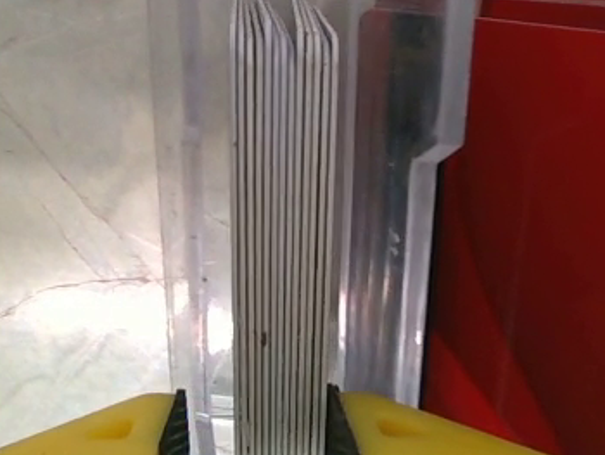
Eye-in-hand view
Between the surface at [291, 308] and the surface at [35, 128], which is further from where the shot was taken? the surface at [35, 128]
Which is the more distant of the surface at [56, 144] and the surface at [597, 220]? the surface at [56, 144]
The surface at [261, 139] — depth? ~82 millimetres
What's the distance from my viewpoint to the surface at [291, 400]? ~95 millimetres
